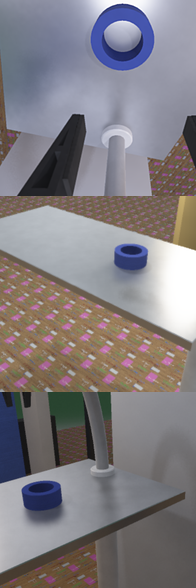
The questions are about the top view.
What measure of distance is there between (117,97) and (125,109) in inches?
1.67

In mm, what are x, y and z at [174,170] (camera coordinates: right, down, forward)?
(911, 859, 2091)

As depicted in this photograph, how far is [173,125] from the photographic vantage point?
49.4 cm

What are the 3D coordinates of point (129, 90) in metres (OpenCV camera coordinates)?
(0.078, -0.019, 0.442)

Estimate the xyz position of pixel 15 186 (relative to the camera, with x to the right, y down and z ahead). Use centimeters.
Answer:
(-24.7, 26.6, 59.9)

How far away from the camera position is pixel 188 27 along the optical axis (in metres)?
0.335

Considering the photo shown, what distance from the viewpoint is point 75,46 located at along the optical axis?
1.287ft

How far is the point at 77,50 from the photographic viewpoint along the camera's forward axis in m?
0.396

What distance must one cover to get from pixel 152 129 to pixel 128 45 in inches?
10.36

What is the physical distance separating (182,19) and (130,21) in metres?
0.114

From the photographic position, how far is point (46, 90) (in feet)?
1.548

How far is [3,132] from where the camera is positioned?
1.976m

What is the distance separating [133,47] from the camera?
1.233 ft

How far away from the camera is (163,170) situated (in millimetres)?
2112

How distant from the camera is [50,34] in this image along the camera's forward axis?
0.383 metres
